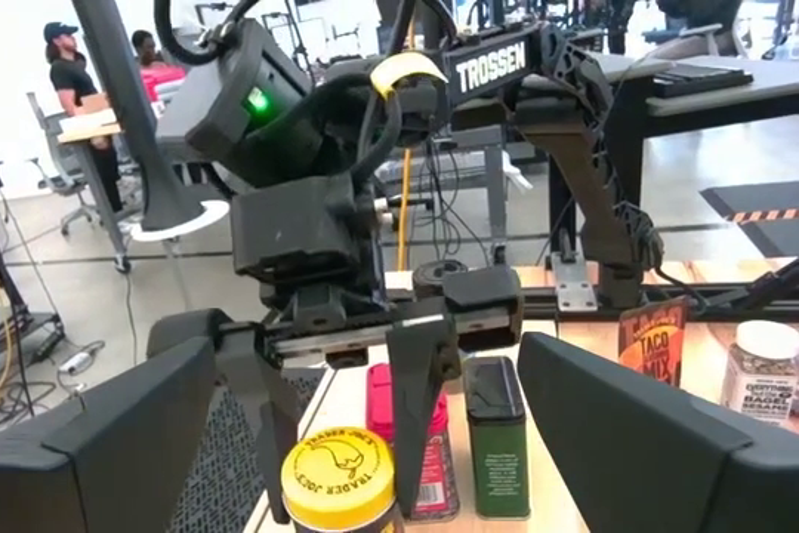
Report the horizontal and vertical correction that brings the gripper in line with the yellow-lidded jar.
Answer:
left 0.3 inches and down 3.6 inches
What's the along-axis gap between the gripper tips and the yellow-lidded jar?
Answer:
2.6 inches
